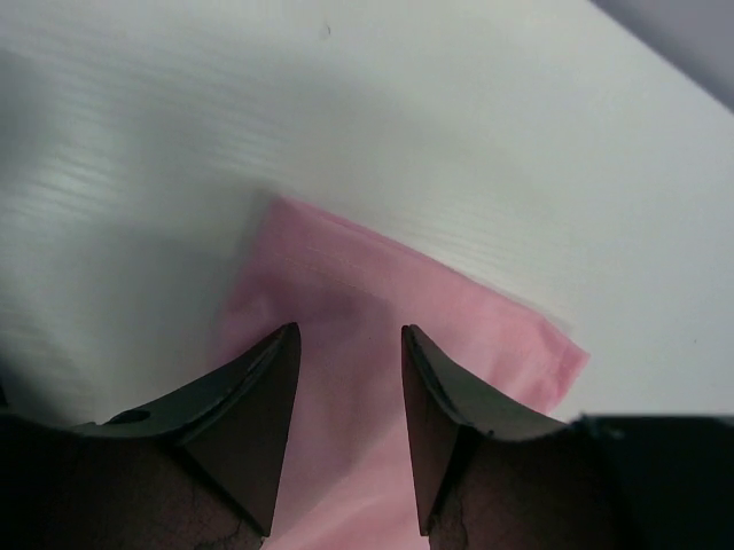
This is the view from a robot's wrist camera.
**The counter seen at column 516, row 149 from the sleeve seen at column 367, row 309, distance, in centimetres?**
8.3 cm

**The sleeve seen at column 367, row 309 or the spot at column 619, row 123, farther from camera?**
the spot at column 619, row 123

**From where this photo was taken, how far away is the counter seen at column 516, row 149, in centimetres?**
16.9 cm

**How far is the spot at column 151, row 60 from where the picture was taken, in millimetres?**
117 mm

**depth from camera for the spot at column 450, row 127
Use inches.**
6.1 in

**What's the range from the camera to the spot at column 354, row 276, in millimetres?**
154 mm

